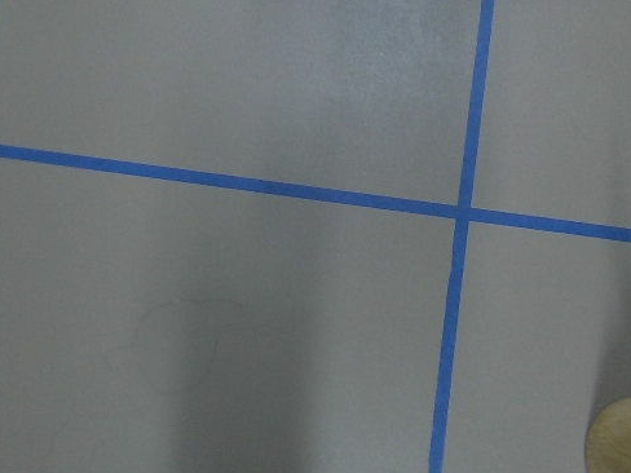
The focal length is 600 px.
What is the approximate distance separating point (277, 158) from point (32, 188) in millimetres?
192

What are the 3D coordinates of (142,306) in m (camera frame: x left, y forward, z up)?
(0.129, 0.450, -0.053)

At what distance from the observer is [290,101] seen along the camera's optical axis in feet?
1.527

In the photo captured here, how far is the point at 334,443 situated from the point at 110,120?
29.9 centimetres

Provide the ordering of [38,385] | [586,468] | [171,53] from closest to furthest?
[586,468] → [38,385] → [171,53]

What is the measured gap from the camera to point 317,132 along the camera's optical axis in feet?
1.511

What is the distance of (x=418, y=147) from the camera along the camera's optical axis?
454 mm

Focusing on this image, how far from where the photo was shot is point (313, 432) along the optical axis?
0.431m

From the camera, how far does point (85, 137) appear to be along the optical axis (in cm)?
47.1

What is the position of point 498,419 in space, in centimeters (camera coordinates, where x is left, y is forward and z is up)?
(-13.0, 42.4, -13.0)

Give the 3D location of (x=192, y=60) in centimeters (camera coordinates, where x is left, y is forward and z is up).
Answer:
(9.8, 47.5, 14.0)

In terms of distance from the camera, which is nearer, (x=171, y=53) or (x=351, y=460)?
(x=351, y=460)

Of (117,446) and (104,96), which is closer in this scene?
(117,446)

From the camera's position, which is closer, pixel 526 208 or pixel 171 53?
pixel 526 208

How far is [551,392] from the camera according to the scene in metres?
0.424

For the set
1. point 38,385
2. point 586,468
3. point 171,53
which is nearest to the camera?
point 586,468

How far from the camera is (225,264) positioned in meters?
0.451

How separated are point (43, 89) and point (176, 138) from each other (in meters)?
0.117

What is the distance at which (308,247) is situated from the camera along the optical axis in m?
0.449

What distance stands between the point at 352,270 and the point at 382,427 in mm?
114

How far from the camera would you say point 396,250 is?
1.460 feet

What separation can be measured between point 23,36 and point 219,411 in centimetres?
33.7

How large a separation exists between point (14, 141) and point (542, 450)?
1.506 ft
